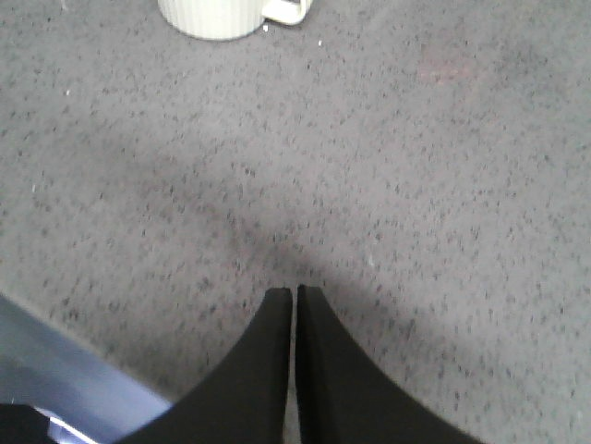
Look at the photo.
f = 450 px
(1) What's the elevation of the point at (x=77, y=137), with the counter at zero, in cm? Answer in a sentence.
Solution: It's 0.0cm up.
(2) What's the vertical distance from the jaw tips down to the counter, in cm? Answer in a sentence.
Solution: The tips are 9.6cm up.
